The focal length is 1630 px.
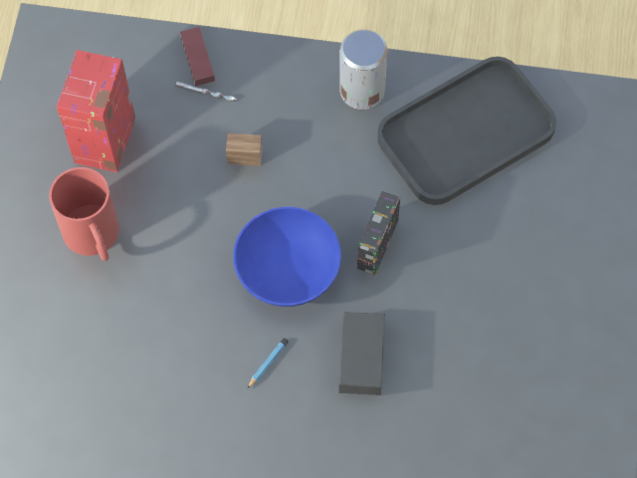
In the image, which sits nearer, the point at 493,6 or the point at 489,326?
the point at 489,326

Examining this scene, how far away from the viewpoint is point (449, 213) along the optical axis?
2302mm

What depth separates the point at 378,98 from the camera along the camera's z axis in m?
2.354

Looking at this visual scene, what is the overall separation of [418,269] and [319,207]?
0.167 metres

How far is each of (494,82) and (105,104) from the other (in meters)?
0.580

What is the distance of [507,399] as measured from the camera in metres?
2.186

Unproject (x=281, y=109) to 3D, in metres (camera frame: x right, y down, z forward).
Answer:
(-0.054, -0.189, 2.374)

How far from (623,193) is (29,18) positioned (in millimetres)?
915

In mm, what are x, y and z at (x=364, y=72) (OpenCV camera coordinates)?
(64, -232, 2269)

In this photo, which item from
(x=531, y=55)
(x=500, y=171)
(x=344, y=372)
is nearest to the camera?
(x=344, y=372)

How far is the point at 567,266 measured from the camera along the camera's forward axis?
2.266 metres

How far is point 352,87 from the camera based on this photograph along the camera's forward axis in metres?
2.314

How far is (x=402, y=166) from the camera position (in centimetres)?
231.1

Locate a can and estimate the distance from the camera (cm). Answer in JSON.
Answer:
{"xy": [362, 69], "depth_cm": 226.3}

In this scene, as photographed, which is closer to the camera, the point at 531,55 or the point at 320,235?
the point at 320,235

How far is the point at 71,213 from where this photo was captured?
7.553 feet

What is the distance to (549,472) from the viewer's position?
2.144 metres

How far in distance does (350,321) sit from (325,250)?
0.118 meters
